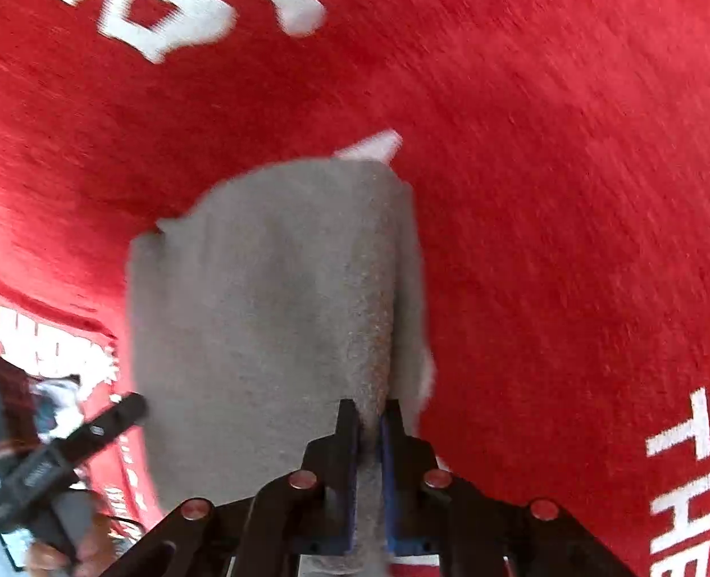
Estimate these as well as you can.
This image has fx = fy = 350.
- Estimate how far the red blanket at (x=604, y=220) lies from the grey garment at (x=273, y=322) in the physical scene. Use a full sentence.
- The distance of the grey garment at (x=273, y=322) from the red blanket at (x=604, y=220) is about 141mm.
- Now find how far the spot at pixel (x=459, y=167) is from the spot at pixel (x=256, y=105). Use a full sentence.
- The estimated distance from the spot at pixel (x=459, y=167) to the spot at pixel (x=256, y=105) is 124mm.
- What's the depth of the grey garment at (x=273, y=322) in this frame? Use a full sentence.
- Along the camera's viewing axis, the grey garment at (x=273, y=322) is 141mm out.
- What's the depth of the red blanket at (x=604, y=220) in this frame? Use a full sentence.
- In this image, the depth of the red blanket at (x=604, y=220) is roughly 110mm.
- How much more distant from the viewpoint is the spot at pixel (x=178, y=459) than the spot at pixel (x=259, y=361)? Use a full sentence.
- The offset in depth of the spot at pixel (x=178, y=459) relative to the spot at pixel (x=259, y=361) is 27mm.
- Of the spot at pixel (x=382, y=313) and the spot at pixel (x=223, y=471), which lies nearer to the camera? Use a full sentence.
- Of the spot at pixel (x=382, y=313) and the spot at pixel (x=223, y=471), nearest the camera position is the spot at pixel (x=382, y=313).
